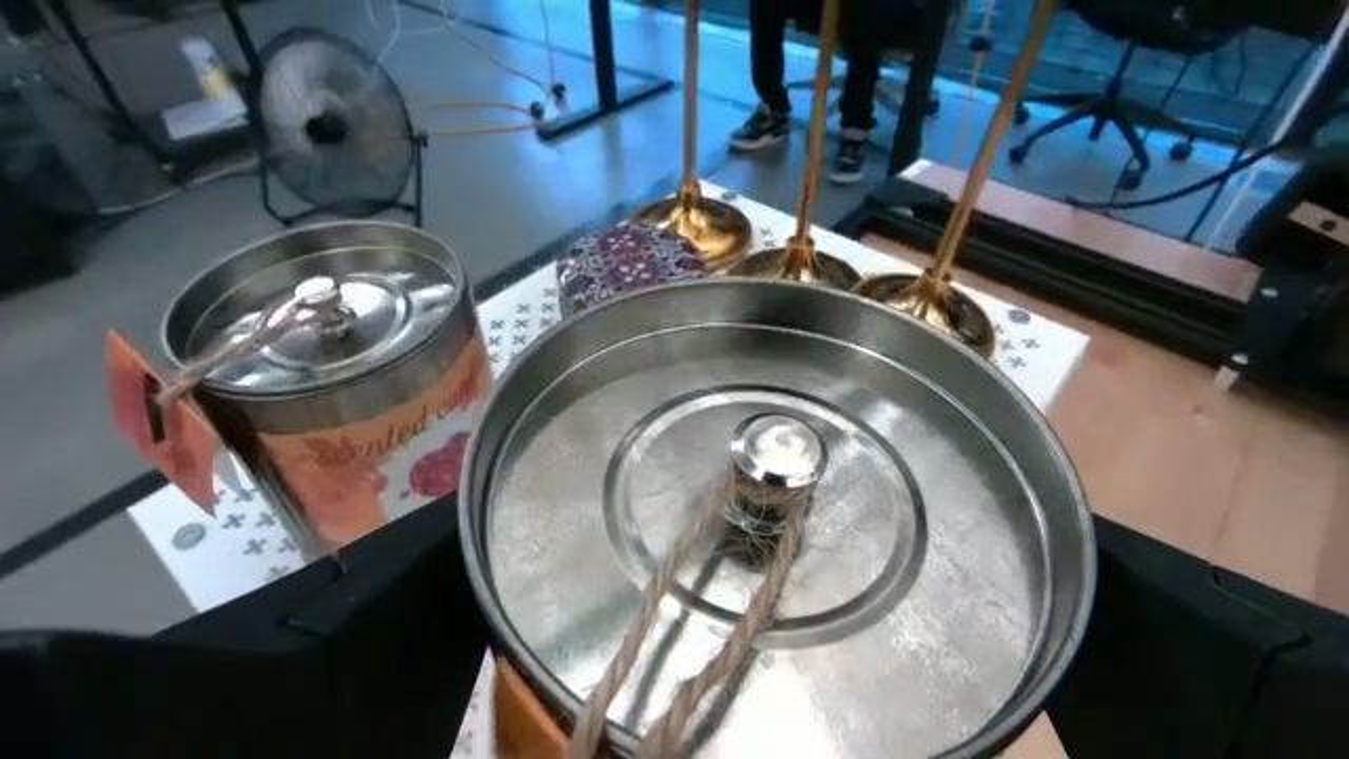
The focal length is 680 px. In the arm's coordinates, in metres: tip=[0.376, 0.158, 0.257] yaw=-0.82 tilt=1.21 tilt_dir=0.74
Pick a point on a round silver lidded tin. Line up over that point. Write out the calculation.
Round silver lidded tin: at (780, 485)
Going straight down, the gripper lands at: (744, 505)
Offset right in the image: about 0.001 m
Offset up in the image: about -0.013 m (measured in the arm's xy plane; from this camera angle, the point appears above the landing spot)
Image right, in the arm's axes = (cos(yaw), sin(yaw)) = (cos(-0.82), sin(-0.82)) = (0.682, -0.731)
Image up, in the arm's axes = (-sin(yaw), cos(yaw)) = (0.731, 0.682)
Move = offset right * image right + offset up * image up = 0.001 * (0.682, -0.731) + (-0.013) * (0.731, 0.682) = (-0.009, -0.010) m
Target = tip + move = (0.376, 0.158) + (-0.009, -0.010) = (0.367, 0.148) m
Length of the move = sqrt((-0.009)^2 + (-0.010)^2) = 0.013 m
Lined up to begin with (within 0.02 m)? 0.013 < 0.02, so yes
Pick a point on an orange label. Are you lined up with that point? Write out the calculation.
Orange label: at (334, 477)
Going straight down, the gripper lands at: (744, 505)
Offset right in the image: about -0.099 m
Offset up in the image: about 0.045 m
Image right, in the arm's axes = (cos(yaw), sin(yaw)) = (cos(-0.82), sin(-0.82)) = (0.682, -0.731)
Image up, in the arm's axes = (-sin(yaw), cos(yaw)) = (0.731, 0.682)
Move = offset right * image right + offset up * image up = -0.099 * (0.682, -0.731) + 0.045 * (0.731, 0.682) = (-0.035, 0.103) m
Target = tip + move = (0.376, 0.158) + (-0.035, 0.103) = (0.341, 0.261) m
Length of the move = sqrt((-0.035)^2 + 0.103^2) = 0.109 m
Lined up (within 0.02 m)? 0.109 >= 0.02, so no
